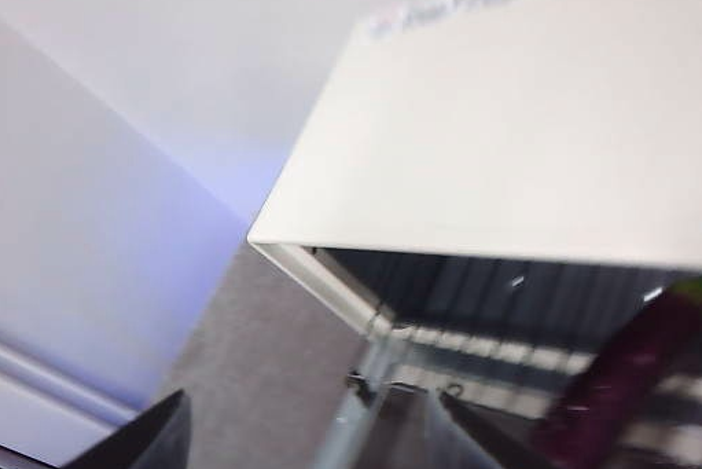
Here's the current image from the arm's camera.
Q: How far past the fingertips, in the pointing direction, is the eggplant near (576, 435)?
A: ~14.5 cm.
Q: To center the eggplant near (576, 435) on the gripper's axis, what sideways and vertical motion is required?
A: Right 13.0 cm, then down 10.8 cm.
